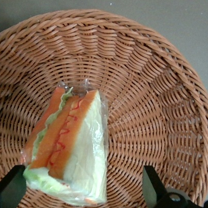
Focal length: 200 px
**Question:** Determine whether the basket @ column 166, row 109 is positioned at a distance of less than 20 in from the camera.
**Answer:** Yes

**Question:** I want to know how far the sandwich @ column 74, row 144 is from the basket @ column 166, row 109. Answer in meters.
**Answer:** approx 0.140 m

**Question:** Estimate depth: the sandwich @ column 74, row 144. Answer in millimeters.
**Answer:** 152 mm or so.

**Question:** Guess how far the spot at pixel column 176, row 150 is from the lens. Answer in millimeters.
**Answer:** Estimated at 243 mm.

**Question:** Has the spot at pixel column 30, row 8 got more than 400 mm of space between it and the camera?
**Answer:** No

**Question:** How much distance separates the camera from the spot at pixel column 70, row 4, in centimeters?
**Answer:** That's 24.5 cm.

